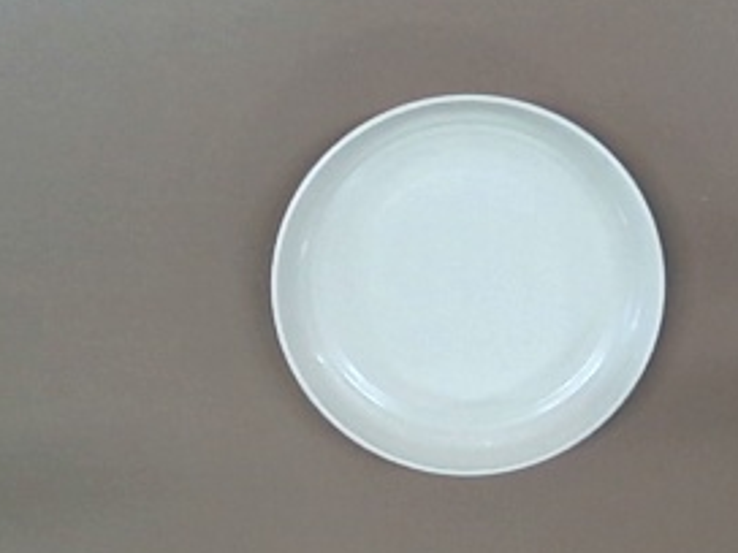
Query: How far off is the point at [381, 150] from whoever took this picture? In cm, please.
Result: 53.1 cm.
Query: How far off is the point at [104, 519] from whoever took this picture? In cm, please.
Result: 60.2 cm.
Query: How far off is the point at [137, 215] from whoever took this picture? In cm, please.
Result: 56.1 cm.
